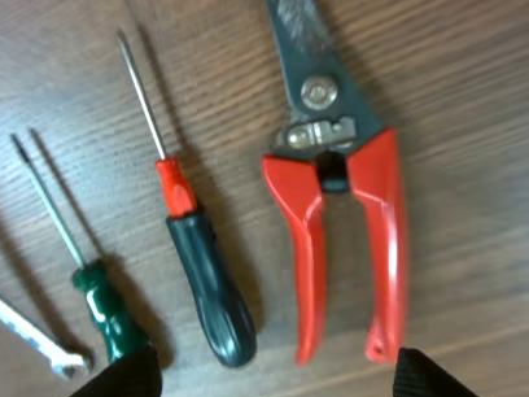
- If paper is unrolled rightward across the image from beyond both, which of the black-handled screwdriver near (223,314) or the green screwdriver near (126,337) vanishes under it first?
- The green screwdriver
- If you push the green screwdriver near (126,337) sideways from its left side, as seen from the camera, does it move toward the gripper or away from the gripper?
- Toward the gripper
